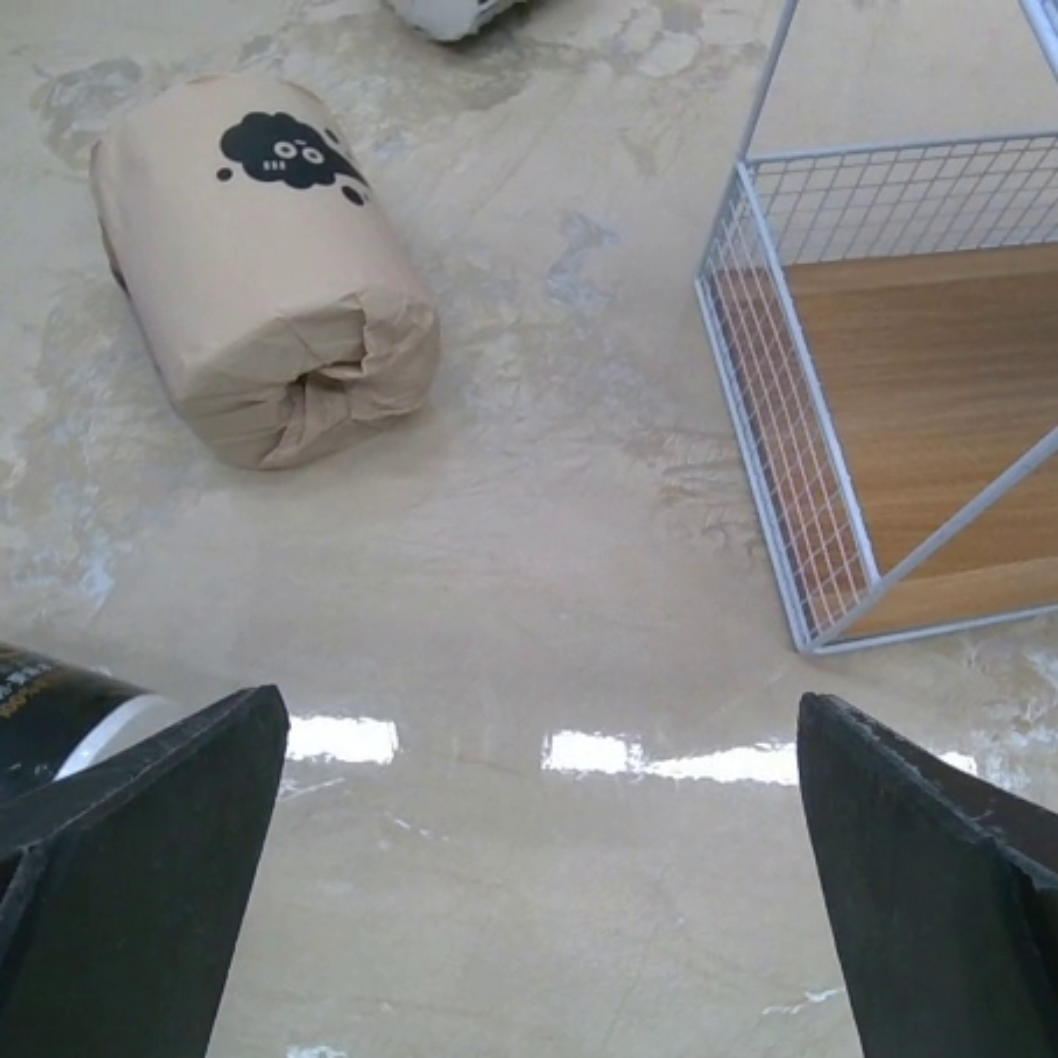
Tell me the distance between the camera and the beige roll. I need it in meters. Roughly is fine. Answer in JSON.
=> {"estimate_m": 0.32}
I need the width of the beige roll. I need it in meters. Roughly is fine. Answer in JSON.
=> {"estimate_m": 0.10}
